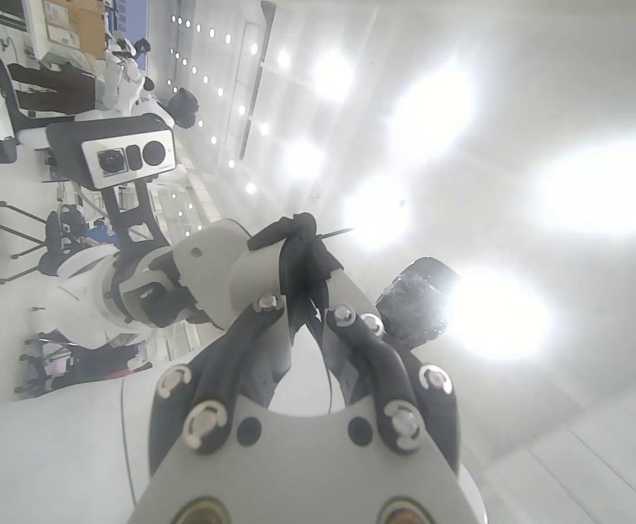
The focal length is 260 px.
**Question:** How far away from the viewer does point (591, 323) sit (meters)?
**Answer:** Approximately 3.264 m.

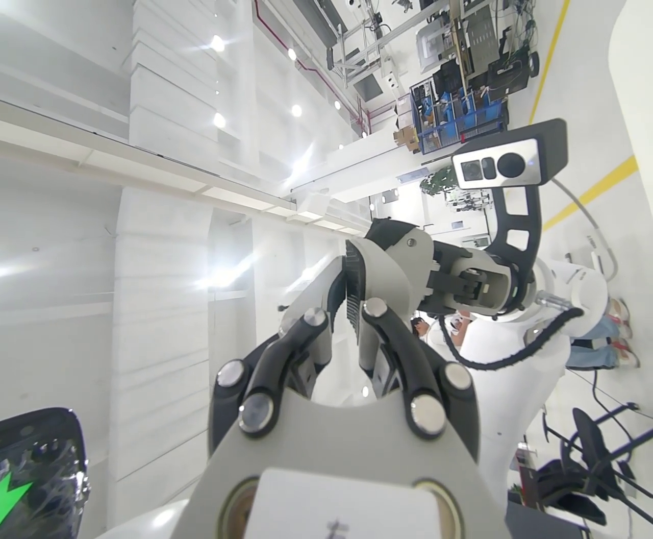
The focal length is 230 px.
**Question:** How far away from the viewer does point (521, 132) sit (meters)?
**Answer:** Approximately 0.155 m.

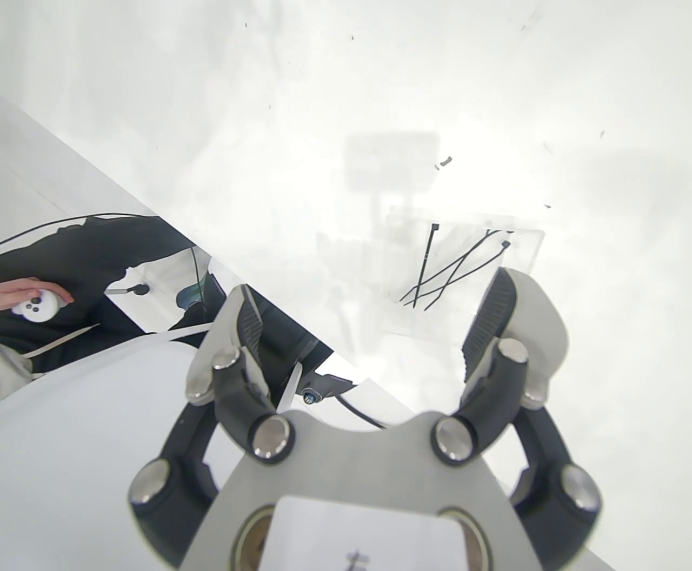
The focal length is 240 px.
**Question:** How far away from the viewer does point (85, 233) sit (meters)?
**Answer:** Approximately 0.569 m.

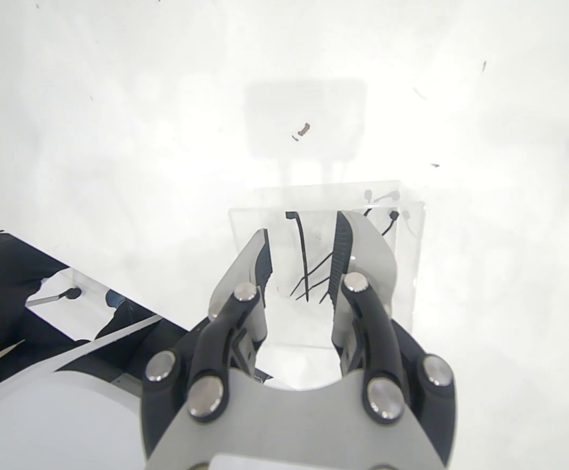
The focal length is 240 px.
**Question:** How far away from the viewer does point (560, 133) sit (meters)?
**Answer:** Approximately 0.107 m.

